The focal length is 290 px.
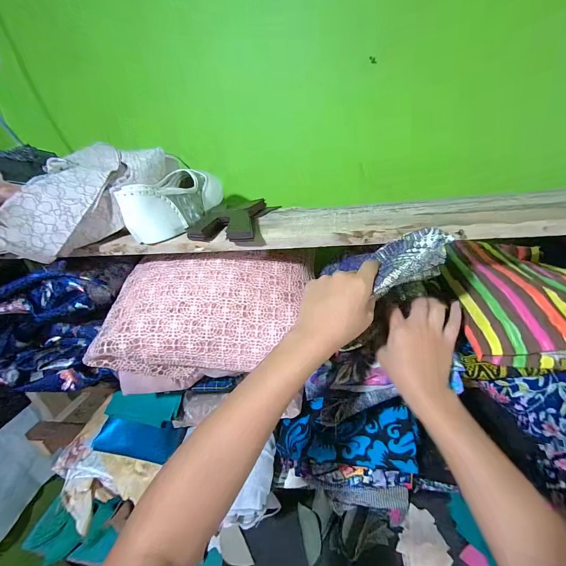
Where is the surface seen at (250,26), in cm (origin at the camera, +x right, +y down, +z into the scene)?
(-7.5, -59.5, 66.8)

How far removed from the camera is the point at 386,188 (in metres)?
0.794

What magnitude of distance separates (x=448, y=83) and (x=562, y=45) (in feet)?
0.649

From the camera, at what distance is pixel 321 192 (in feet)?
2.685

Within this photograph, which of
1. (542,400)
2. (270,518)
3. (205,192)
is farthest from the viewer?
(270,518)

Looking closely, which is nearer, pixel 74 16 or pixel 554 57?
pixel 554 57

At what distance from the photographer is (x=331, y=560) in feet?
2.013

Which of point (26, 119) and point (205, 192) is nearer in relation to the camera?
point (205, 192)

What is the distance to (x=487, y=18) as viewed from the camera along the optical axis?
591mm

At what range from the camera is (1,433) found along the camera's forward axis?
756 mm

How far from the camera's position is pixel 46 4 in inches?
26.50

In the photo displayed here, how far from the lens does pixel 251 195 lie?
0.774 metres

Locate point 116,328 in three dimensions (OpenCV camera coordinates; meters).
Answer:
(-0.225, 0.061, 0.388)

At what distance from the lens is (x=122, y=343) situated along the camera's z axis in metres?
0.377

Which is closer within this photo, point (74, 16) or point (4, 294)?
point (4, 294)

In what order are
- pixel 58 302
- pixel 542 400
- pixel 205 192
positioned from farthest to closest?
pixel 205 192
pixel 58 302
pixel 542 400

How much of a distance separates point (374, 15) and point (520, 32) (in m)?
0.310

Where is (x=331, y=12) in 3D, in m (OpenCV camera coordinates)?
(0.117, -0.649, 0.690)

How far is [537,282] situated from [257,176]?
633 mm

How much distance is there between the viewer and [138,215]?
15.30 inches

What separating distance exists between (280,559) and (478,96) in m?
1.113

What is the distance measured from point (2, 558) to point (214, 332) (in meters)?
0.947

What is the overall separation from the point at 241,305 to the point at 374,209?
260 millimetres
